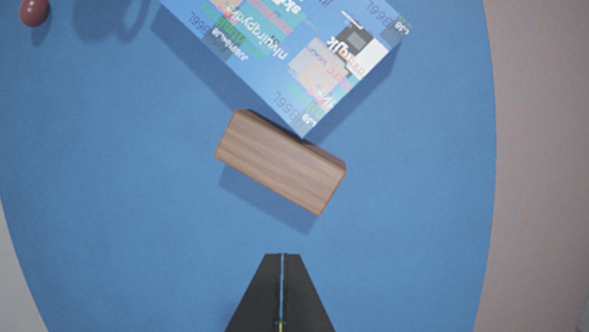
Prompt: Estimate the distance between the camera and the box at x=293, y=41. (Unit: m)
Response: It's about 0.178 metres away.

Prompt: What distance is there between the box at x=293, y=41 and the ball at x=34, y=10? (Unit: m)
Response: I'd say 0.279 metres.

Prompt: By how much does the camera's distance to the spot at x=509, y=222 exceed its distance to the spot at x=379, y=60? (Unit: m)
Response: Around 0.755 metres deeper.

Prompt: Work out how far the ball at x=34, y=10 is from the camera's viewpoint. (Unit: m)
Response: Somewhere near 0.206 metres.

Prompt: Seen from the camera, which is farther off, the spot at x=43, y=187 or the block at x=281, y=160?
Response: The spot at x=43, y=187, by depth.

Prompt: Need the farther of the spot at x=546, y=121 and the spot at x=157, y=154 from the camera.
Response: The spot at x=546, y=121, I'd say.

